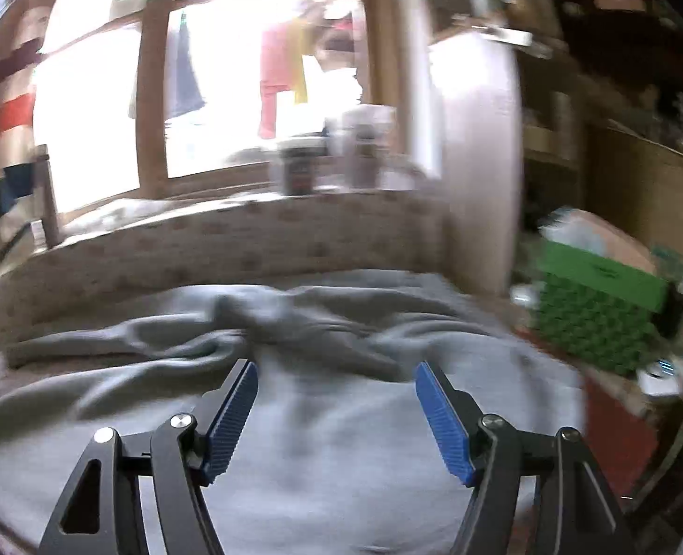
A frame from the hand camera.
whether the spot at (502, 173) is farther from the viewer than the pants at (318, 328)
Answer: Yes.
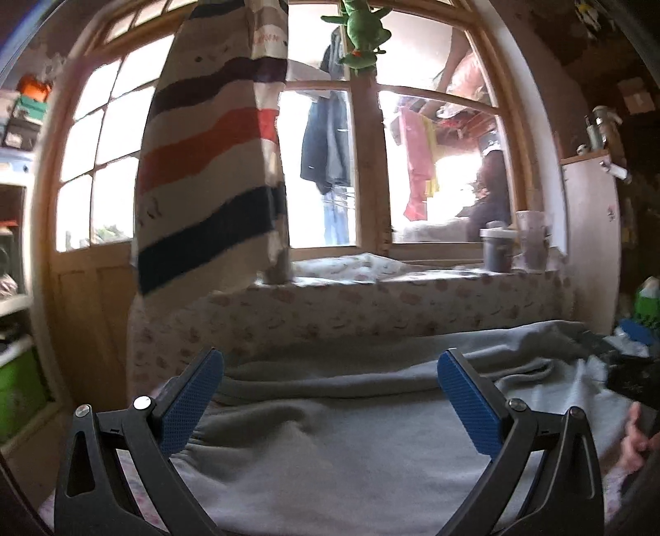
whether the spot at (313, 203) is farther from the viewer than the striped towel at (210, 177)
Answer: Yes.
